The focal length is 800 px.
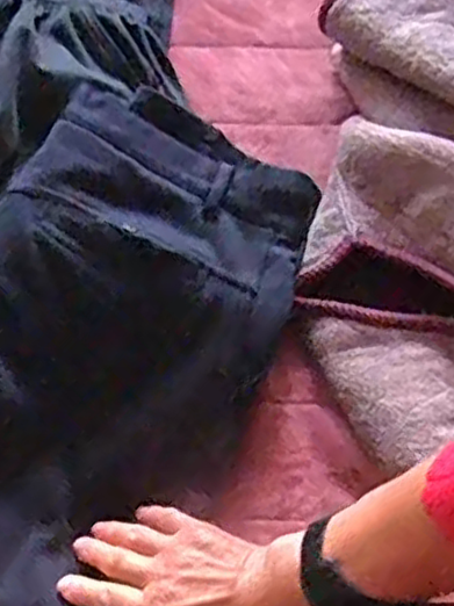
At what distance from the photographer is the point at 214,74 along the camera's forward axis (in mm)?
833

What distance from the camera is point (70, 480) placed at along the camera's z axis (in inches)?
23.92

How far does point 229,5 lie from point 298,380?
44.3 cm

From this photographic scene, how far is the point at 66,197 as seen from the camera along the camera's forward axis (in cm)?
64.5

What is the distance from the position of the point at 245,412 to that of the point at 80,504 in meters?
0.152

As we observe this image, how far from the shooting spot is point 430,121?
2.420 ft

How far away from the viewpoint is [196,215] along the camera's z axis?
2.209ft

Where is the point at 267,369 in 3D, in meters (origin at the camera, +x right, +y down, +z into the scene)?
(0.032, 0.056, 0.656)

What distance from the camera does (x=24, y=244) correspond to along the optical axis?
62.2cm

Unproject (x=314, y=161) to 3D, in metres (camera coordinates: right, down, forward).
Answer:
(0.083, -0.136, 0.800)

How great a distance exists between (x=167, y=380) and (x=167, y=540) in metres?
0.137

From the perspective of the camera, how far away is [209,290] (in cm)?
65.1

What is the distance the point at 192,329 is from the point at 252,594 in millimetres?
220

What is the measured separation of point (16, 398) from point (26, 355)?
0.034 m

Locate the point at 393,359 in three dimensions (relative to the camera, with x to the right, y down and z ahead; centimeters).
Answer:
(13.3, 4.7, 65.9)

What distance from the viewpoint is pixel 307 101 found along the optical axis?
825 mm

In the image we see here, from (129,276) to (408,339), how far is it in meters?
0.234

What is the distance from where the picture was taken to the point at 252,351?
0.655 m
